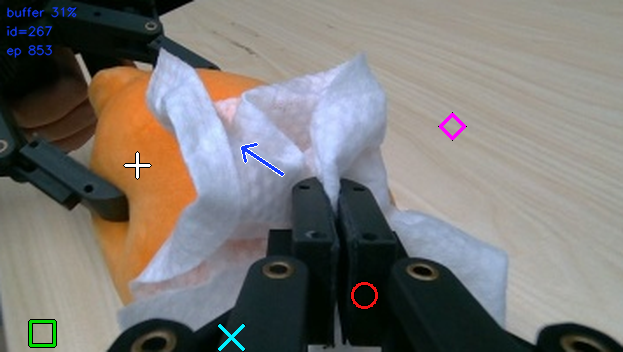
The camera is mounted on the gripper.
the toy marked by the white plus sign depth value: 12 centimetres.
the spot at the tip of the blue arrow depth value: 11 centimetres.
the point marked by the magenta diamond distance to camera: 26 centimetres.
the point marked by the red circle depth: 7 centimetres.
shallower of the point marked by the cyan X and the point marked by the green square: The point marked by the cyan X.
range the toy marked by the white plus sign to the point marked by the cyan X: 8 centimetres.
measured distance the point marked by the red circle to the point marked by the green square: 21 centimetres.
